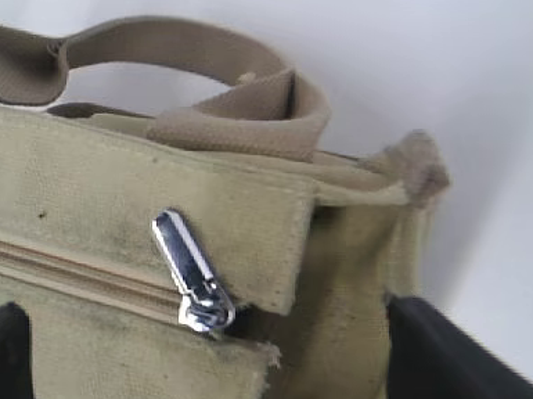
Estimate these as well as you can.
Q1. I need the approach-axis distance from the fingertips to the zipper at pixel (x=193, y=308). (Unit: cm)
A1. Around 6.6 centimetres forward.

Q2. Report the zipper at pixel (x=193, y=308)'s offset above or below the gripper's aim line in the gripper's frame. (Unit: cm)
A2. Move the gripper 3.2 centimetres down.

